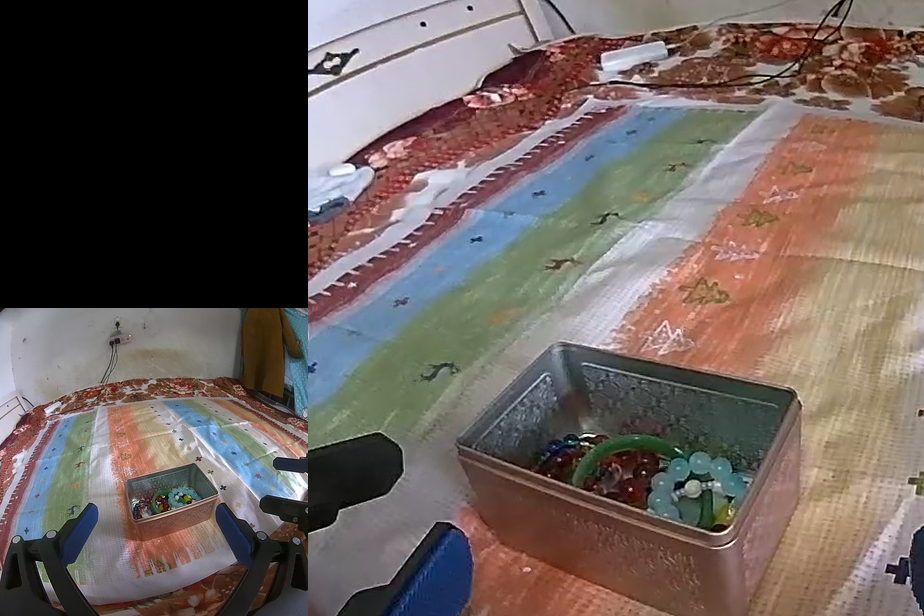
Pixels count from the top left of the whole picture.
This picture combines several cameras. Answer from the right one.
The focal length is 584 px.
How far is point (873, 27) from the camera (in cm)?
97.0
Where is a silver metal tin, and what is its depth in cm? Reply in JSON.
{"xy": [627, 563], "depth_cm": 23.7}
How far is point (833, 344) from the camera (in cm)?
39.9
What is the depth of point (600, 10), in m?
1.199
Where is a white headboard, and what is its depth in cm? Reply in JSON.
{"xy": [324, 80], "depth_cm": 83.1}
